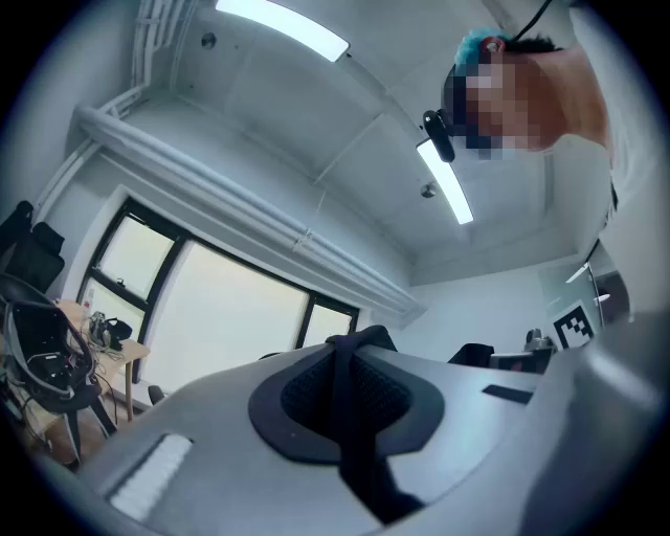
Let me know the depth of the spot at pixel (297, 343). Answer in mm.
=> 1800 mm from the camera.
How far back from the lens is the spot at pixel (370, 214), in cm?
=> 257.0 cm from the camera.
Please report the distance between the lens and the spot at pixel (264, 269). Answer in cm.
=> 178.7 cm.
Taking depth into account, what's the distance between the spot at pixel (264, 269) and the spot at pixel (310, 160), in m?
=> Looks like 1.553 m.
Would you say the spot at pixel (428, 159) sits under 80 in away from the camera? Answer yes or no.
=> yes
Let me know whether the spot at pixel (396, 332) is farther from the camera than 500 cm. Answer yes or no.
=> no
